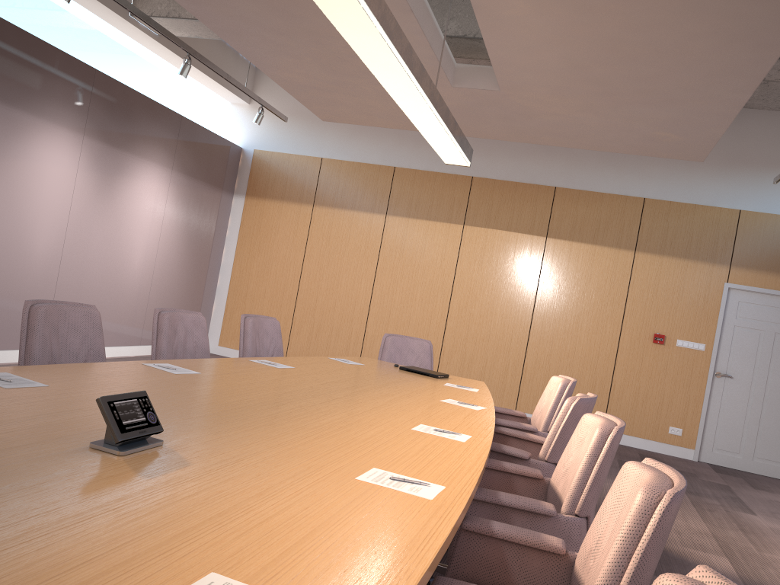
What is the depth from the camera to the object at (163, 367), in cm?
325.0
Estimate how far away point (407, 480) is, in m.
1.992
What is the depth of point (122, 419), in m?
1.800
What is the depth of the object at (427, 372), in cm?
513.1
